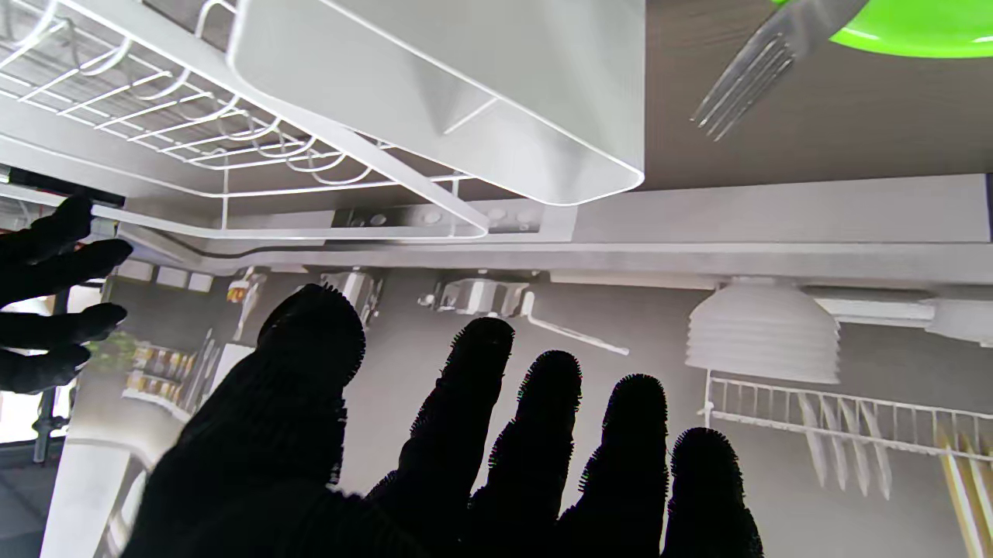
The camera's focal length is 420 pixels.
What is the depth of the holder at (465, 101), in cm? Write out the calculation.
Actual span ~ 13.8 cm
Edges: (281, 103), (642, 103)
Span in the image = 642 - 281 = 361 px
Depth = focal length * actual span / span in the image = 420 * 13.8 / 361 = 16.1 cm
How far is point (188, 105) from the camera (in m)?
0.374
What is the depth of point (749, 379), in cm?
34.6
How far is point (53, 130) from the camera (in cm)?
41.8
